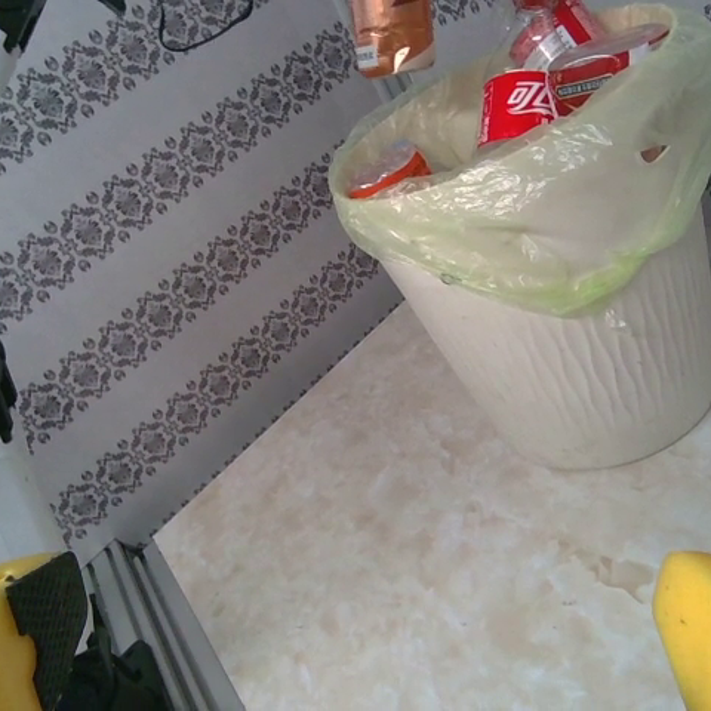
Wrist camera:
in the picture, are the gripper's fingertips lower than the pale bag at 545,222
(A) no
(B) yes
B
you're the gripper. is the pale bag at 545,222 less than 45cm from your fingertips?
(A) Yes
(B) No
A
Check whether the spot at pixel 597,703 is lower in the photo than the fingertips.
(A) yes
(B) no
A
